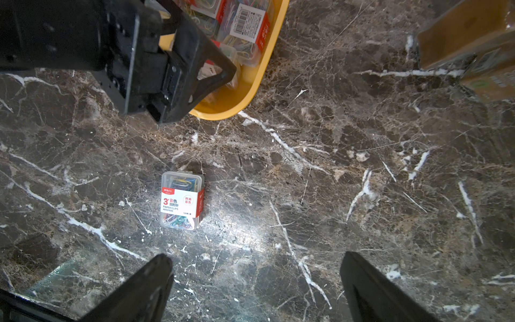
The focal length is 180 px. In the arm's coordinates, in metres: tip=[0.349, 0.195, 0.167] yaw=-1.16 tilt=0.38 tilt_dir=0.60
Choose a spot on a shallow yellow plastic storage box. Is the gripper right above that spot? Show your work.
Shallow yellow plastic storage box: pixel (210, 113)
Spot straight below the gripper: (266, 188)
Offset right in the image ≈ -0.055 m
Offset up in the image ≈ 0.085 m
Image right, in the arm's axes = (cos(yaw), sin(yaw)) = (cos(-1.16), sin(-1.16)) = (0.399, -0.917)
Image up, in the arm's axes = (-sin(yaw), cos(yaw)) = (0.917, 0.399)
Move = offset right * image right + offset up * image up = -0.055 * (0.399, -0.917) + 0.085 * (0.917, 0.399) = (0.056, 0.084) m
New position = tip + move = (0.349, 0.195) + (0.056, 0.084) = (0.405, 0.279) m
Distance to move = sqrt(0.056^2 + 0.084^2) = 0.101 m
Lined up (within 0.02 m)? 0.101 >= 0.02, so no
